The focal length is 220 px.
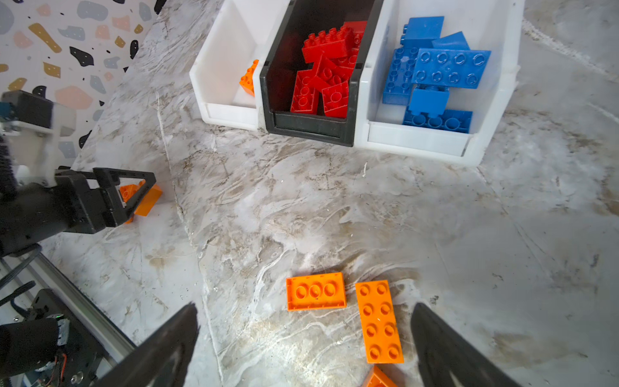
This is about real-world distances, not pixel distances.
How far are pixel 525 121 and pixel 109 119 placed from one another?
2.373ft

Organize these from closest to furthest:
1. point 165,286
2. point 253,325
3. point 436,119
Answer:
point 436,119
point 253,325
point 165,286

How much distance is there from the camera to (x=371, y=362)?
0.198 metres

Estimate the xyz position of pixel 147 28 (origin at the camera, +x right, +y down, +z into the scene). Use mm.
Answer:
(-449, -428, 589)

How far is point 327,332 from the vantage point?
23.2cm

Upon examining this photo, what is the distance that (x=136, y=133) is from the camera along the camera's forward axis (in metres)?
0.432

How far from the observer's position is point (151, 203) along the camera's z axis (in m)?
0.357

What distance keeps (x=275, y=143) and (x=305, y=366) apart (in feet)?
0.853

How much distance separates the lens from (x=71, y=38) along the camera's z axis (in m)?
0.471

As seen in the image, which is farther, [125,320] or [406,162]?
[125,320]

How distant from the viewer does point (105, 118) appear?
0.485 m

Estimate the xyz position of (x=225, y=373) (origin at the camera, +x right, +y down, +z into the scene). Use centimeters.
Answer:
(-9.8, 19.5, 25.1)

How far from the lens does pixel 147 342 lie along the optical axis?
0.070 metres

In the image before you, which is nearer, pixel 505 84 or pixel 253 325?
pixel 505 84

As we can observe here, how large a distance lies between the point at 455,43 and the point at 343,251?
0.818ft

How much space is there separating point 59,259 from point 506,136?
0.717m

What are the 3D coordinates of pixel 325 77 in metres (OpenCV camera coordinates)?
(0.020, -0.138, 0.277)

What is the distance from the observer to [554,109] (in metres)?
0.228

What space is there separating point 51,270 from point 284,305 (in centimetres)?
47.1

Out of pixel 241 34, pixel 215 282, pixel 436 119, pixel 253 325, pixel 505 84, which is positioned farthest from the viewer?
pixel 241 34

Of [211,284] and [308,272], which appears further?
[211,284]

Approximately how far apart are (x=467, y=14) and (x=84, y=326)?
0.659m

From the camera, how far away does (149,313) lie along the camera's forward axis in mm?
304
